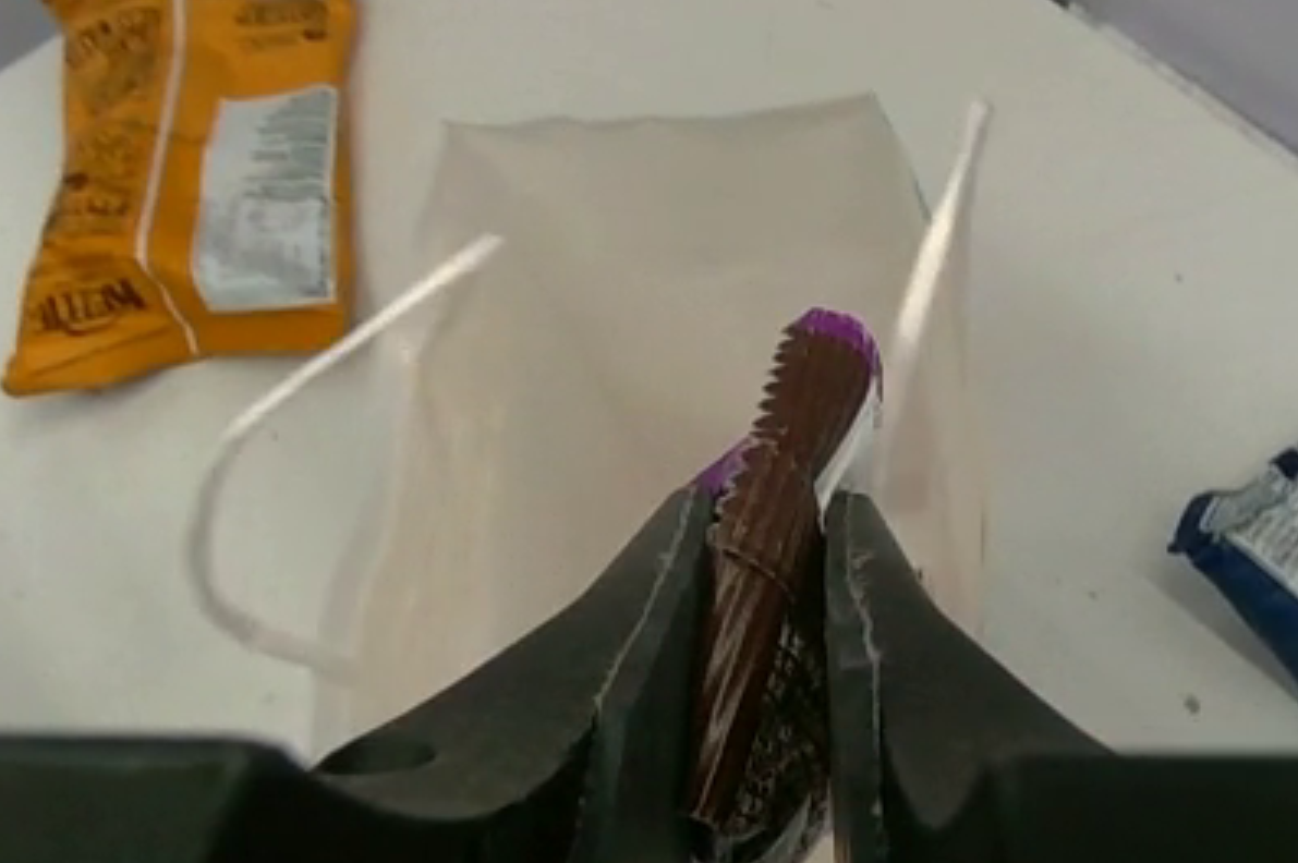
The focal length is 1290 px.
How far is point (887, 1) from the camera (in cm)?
67.5
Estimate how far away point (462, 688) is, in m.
0.089
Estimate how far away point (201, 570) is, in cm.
55.8
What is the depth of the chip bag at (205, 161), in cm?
60.4
